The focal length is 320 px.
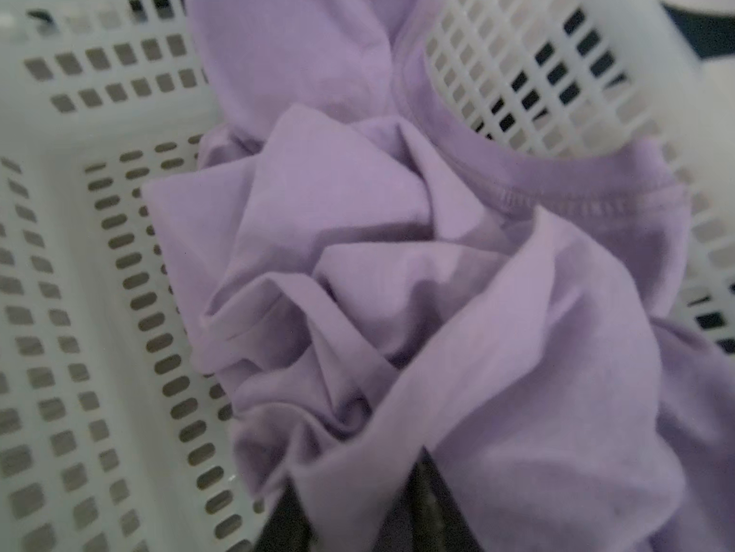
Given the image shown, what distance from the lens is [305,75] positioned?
134 mm

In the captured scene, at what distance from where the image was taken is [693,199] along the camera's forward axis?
0.402 ft

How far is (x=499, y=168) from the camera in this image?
0.518 feet

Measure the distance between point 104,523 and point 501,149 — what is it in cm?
20.6

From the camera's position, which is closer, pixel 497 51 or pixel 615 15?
pixel 615 15

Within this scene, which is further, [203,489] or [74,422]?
[203,489]

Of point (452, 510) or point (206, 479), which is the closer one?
point (452, 510)

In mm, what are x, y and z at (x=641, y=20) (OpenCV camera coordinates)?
(107, -93, 124)

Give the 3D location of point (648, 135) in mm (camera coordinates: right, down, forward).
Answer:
(114, -53, 128)

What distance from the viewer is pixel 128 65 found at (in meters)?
0.141

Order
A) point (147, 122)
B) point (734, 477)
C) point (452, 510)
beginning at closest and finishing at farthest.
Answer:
point (452, 510) → point (734, 477) → point (147, 122)

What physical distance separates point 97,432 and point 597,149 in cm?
22.4

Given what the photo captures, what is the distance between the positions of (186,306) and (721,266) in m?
0.203

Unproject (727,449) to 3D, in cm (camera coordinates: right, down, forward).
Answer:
(11.0, 4.9, 9.6)

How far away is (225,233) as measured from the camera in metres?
0.113

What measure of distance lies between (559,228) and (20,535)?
0.530 feet

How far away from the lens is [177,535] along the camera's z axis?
4.61 inches

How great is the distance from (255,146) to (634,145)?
155mm

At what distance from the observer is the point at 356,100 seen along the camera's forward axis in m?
0.147

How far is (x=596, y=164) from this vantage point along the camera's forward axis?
0.455 ft

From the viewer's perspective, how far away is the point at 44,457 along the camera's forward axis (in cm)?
9.2

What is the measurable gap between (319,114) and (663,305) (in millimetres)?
145

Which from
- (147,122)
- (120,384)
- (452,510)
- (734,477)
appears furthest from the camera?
(147,122)
